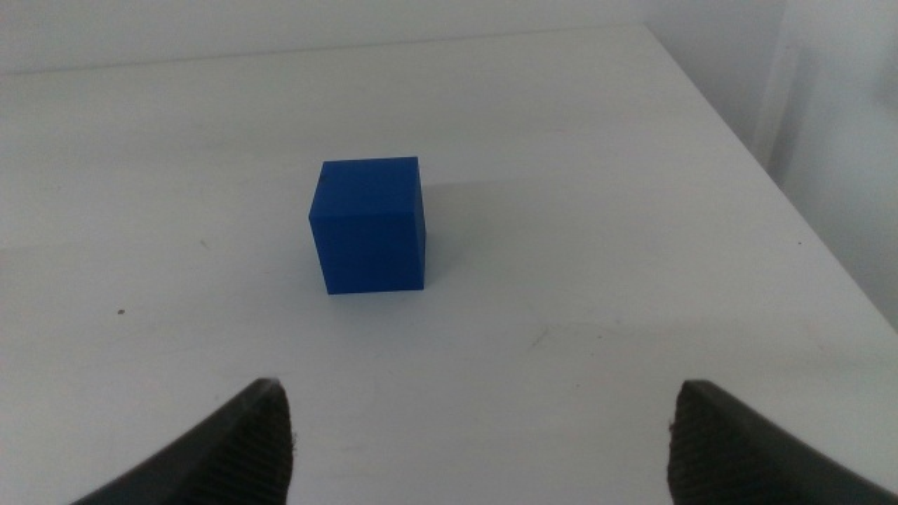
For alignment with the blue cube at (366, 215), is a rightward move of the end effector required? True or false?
false
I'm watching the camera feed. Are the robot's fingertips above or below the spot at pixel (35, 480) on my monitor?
above
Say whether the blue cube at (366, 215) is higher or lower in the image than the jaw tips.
higher
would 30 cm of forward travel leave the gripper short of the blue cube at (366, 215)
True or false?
false
